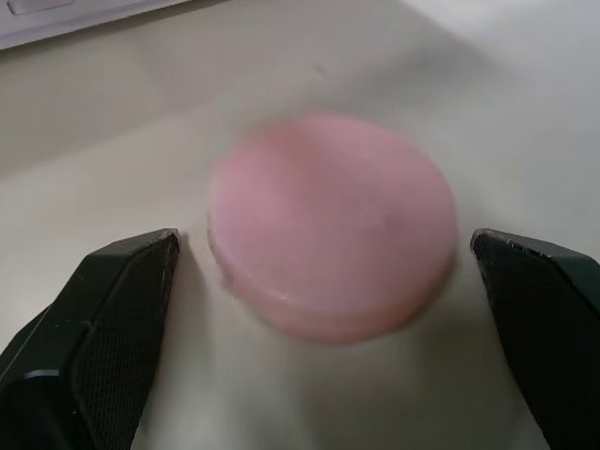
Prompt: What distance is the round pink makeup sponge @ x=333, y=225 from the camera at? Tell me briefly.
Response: Its depth is about 8.8 centimeters.

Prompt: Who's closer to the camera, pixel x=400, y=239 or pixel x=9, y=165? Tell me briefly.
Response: Pixel x=400, y=239 is closest.

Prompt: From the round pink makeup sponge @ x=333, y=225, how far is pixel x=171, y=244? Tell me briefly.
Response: 3.6 centimeters or so.

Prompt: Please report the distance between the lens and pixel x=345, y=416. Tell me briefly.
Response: Roughly 8.4 centimeters.

